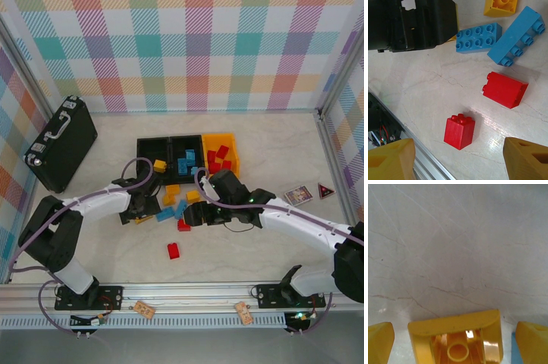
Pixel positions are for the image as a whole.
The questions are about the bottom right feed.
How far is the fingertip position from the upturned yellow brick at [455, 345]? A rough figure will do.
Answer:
1cm.
